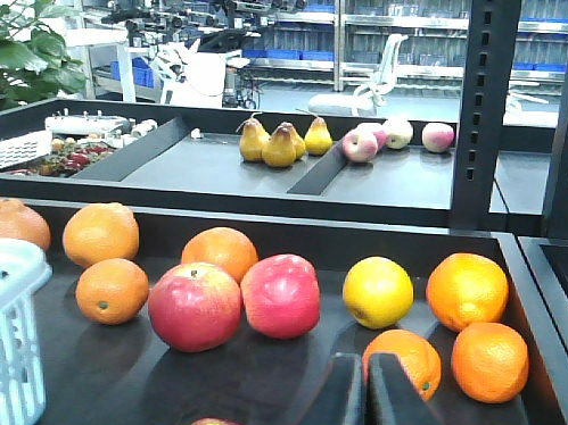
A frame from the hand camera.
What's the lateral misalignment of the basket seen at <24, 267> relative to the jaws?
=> 26 centimeters left
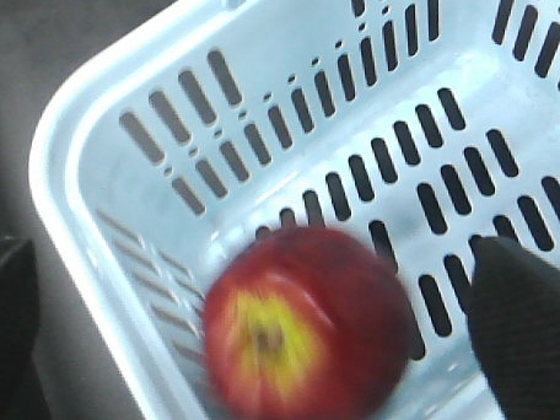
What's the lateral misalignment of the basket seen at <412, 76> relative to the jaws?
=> 10 centimeters right
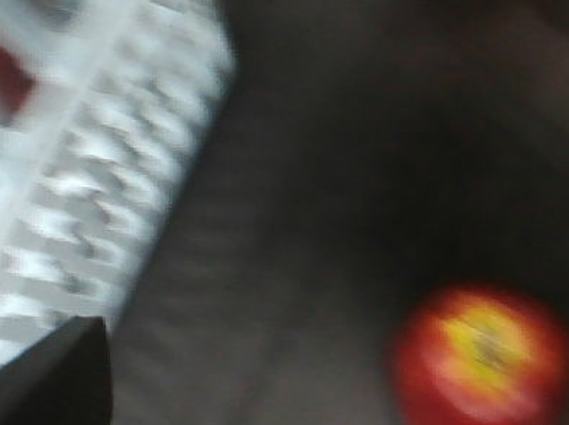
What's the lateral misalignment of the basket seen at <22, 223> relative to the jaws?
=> 10 centimeters left
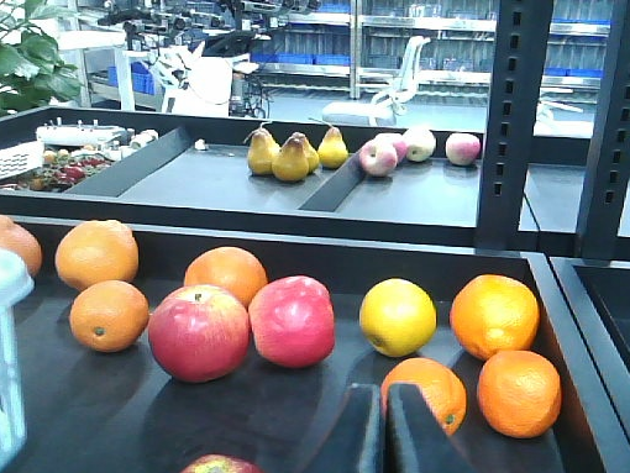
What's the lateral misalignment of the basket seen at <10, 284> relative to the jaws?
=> 26 centimeters left
